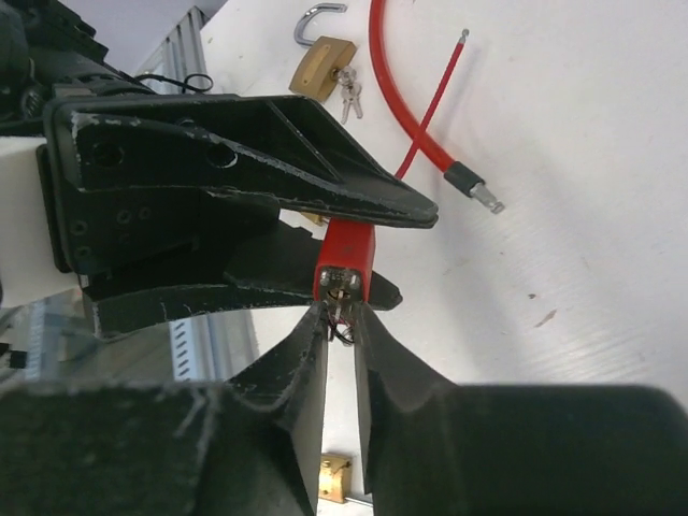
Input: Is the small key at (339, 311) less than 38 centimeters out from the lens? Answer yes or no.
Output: Yes
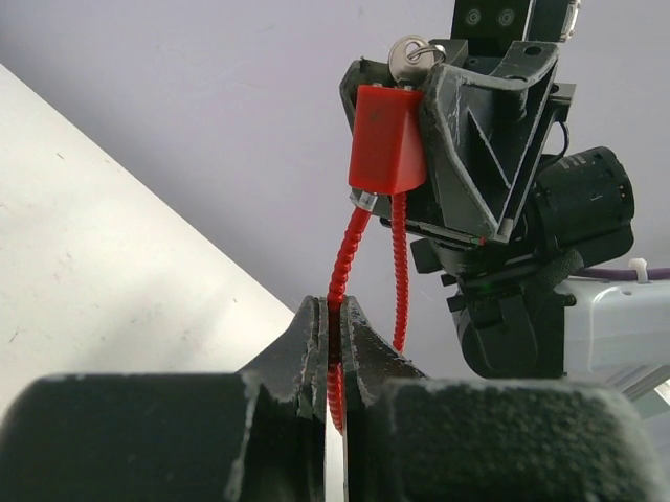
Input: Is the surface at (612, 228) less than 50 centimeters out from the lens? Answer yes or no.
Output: Yes
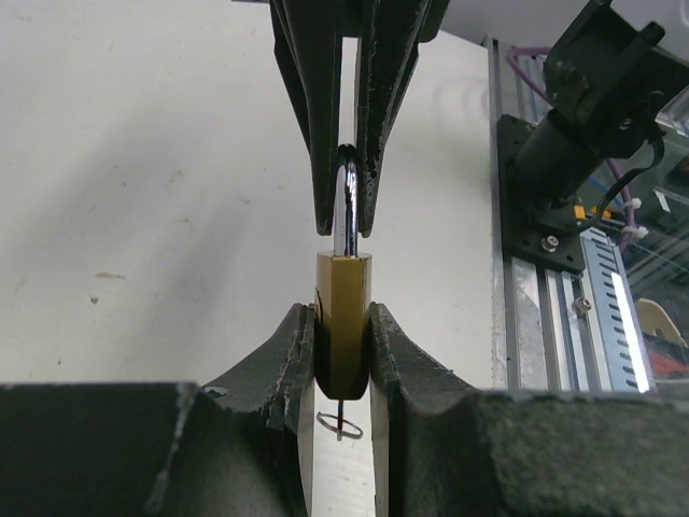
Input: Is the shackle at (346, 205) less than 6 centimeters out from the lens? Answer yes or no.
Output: No
